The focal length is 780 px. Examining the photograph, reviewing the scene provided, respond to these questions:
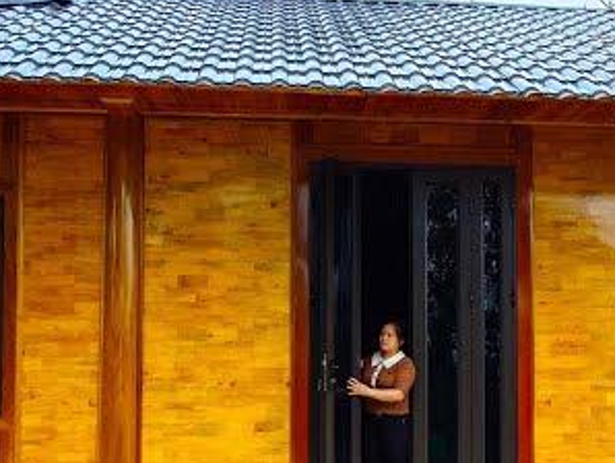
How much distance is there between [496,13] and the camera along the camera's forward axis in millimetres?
8554

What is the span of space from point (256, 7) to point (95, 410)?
475 cm

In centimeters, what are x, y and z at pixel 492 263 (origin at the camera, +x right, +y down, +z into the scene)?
(135, 24, 567)

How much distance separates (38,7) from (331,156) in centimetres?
295

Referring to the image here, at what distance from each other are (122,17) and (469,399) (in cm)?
429

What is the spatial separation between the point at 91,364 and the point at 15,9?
307 centimetres

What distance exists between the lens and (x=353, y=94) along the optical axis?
202 inches

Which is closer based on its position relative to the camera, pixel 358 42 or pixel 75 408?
pixel 75 408

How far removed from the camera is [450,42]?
6.54 meters

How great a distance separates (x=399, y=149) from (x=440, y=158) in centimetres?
30

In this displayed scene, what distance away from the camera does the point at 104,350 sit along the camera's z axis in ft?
17.3

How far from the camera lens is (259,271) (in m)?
5.60

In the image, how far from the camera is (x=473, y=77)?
17.4 ft

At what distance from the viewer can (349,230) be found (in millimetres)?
5457

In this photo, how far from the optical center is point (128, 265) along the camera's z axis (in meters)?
5.35

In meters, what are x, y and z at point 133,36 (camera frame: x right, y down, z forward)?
(-1.30, -1.44, 6.07)

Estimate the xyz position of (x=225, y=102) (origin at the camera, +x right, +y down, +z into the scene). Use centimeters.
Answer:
(-55, -87, 549)

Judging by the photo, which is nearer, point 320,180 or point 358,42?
point 320,180

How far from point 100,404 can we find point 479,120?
10.8 ft

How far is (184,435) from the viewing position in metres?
5.40
